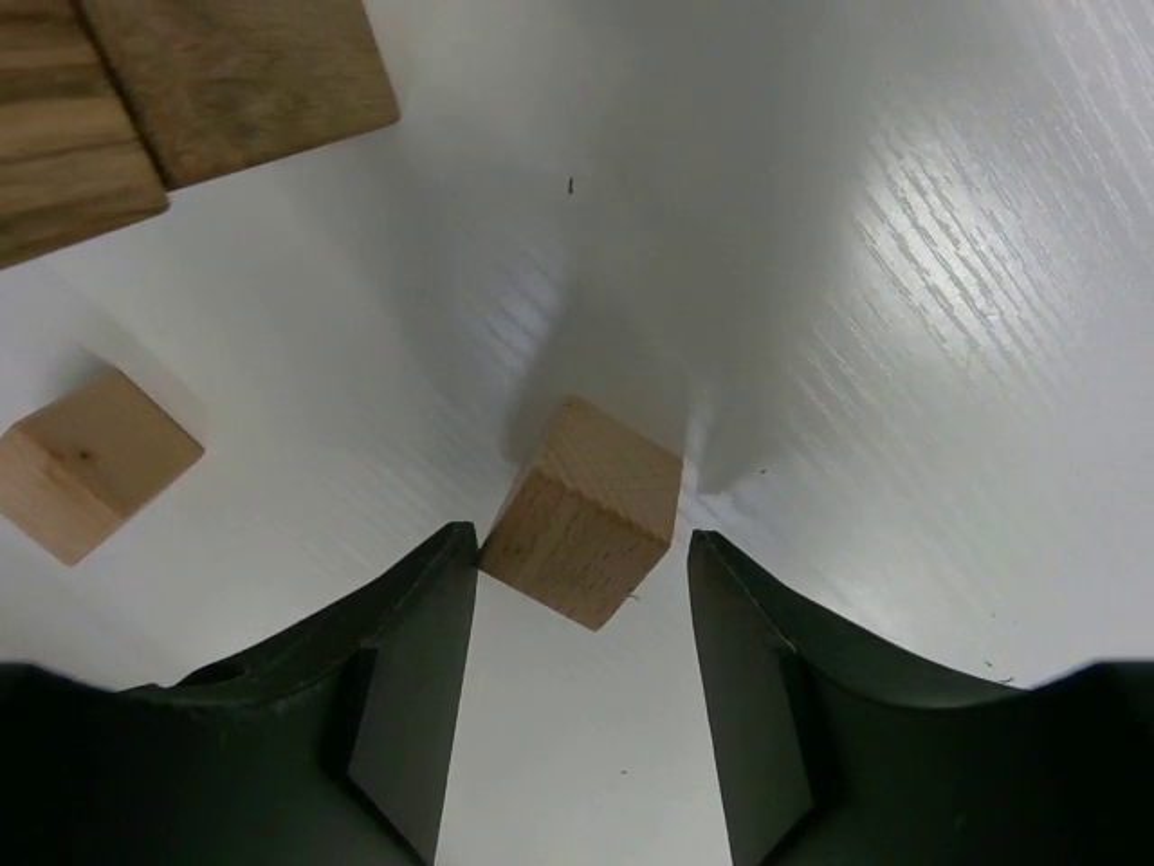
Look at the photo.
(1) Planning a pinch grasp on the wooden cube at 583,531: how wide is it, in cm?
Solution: 3.0 cm.
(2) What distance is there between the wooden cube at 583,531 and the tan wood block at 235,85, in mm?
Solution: 87 mm.
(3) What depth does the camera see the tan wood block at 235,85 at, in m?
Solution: 0.089 m.
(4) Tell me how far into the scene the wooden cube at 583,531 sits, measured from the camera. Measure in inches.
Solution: 5.2 in.
